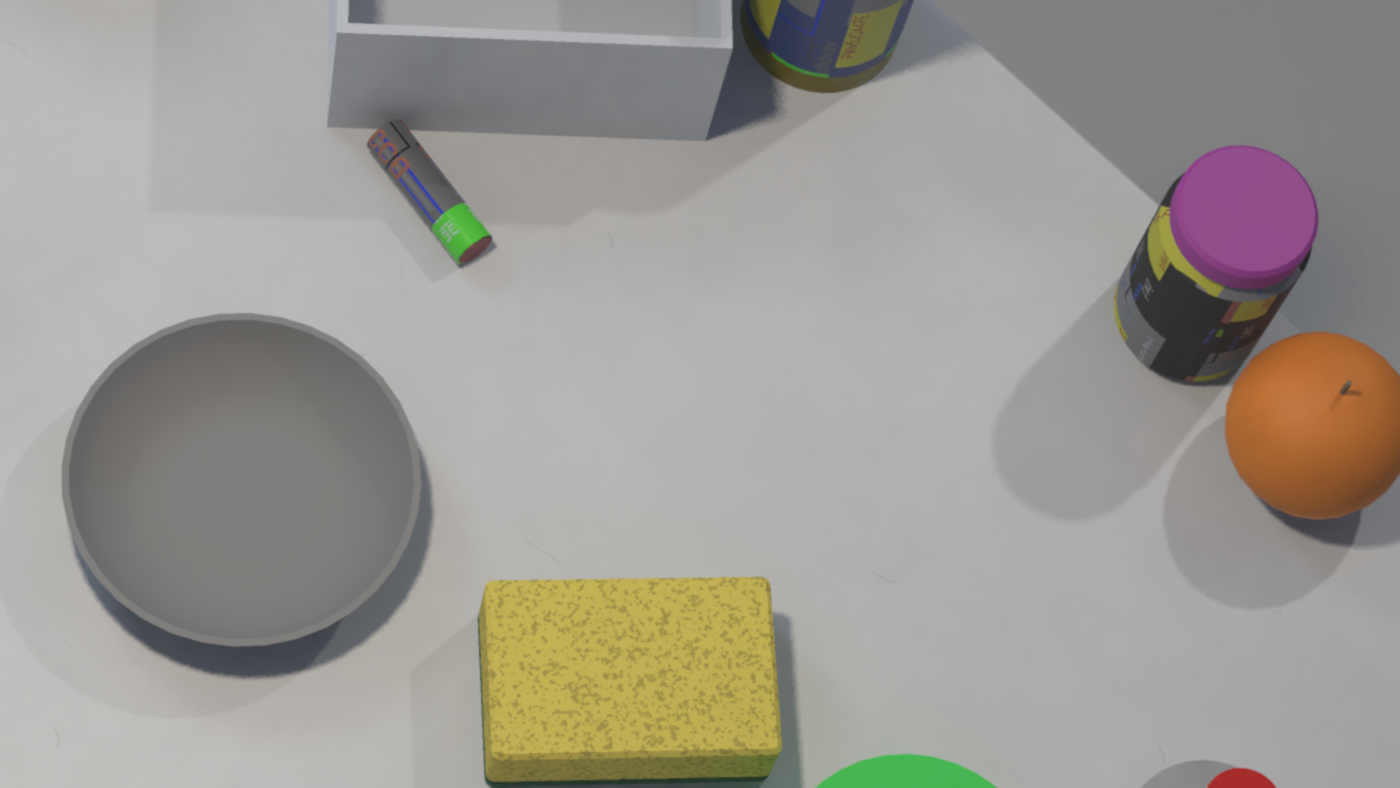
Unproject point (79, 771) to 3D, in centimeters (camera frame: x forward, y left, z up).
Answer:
(161.1, 24.3, -14.8)

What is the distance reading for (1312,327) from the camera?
2544 mm

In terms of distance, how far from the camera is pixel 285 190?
5.636 ft

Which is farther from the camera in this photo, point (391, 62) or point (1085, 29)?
point (1085, 29)

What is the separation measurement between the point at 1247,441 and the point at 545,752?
1.043 ft

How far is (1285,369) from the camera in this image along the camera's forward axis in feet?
5.490

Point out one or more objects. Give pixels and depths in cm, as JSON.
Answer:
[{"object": "battery", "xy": [429, 191], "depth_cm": 170.6}, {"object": "bowl", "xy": [241, 479], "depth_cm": 166.2}]

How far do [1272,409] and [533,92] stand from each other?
33.1 cm

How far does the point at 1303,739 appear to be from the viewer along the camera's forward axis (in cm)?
168.2

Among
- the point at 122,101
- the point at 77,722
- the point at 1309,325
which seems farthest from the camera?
the point at 1309,325

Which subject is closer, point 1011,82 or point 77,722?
point 77,722

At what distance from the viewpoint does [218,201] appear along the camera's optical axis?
5.616 ft

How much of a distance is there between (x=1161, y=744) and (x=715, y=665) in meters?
0.192

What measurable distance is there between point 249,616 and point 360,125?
22.7 centimetres

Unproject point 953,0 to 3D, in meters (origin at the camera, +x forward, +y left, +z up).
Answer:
(2.600, -0.160, 0.249)

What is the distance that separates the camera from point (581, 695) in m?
1.609

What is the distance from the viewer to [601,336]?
1.711m

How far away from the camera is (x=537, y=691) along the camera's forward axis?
63.29 inches
